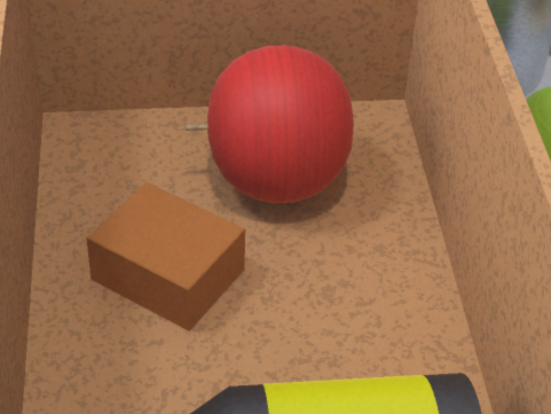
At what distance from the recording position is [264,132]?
0.509 meters

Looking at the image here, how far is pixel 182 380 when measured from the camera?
1.584 feet

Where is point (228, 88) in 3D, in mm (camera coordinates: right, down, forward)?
(-21, -52, 521)

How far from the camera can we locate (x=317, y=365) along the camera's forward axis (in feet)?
1.611

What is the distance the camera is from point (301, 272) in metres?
0.528

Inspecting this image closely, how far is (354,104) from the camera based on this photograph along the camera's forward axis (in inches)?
24.16

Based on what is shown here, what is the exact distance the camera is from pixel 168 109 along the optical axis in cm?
60.6

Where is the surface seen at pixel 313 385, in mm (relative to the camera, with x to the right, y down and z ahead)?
(13, 63, 419)

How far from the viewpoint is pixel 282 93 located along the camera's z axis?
510mm

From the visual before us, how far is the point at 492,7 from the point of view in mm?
574

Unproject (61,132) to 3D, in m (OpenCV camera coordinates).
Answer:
(-0.108, -0.037, 0.590)

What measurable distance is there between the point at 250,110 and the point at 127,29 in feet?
0.313

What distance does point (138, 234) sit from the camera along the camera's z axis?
1.652 feet
